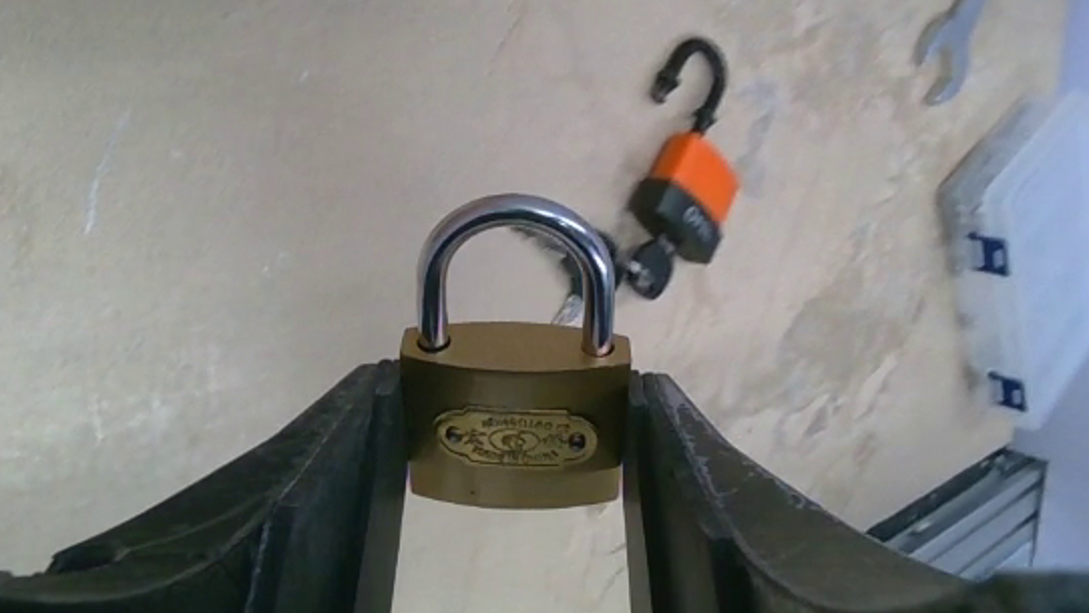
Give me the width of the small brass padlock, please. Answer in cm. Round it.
4 cm, roughly.

